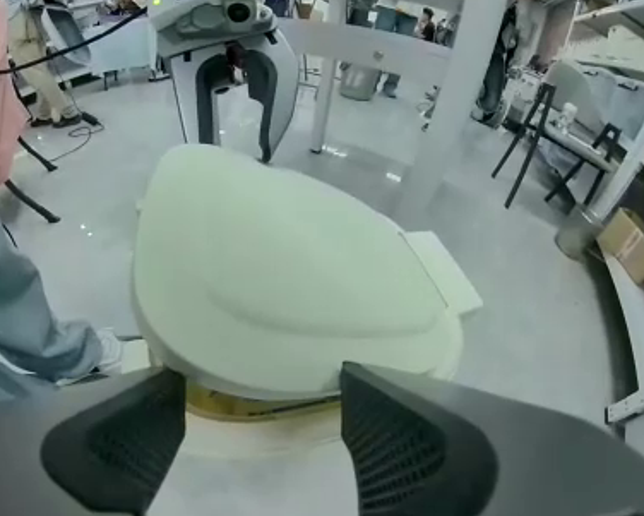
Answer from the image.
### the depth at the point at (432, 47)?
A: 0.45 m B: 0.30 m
B

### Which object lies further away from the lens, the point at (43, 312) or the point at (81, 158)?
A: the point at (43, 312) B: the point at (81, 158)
B

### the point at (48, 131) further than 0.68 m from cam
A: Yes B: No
A

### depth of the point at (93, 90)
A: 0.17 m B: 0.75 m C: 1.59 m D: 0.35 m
C

